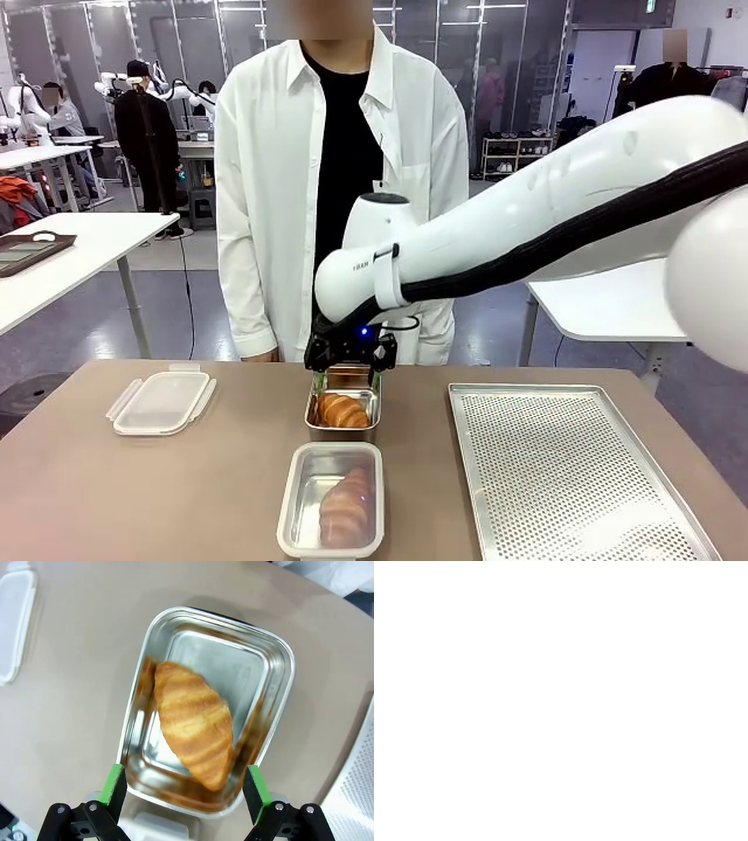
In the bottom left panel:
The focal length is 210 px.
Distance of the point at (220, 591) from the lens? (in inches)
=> ~7.7 in
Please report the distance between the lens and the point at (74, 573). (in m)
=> ~0.209 m
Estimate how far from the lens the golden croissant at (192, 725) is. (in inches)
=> ~7.2 in
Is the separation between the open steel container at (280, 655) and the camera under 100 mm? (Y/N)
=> N
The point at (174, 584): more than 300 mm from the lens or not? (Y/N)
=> N
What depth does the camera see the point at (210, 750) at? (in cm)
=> ~19.1 cm
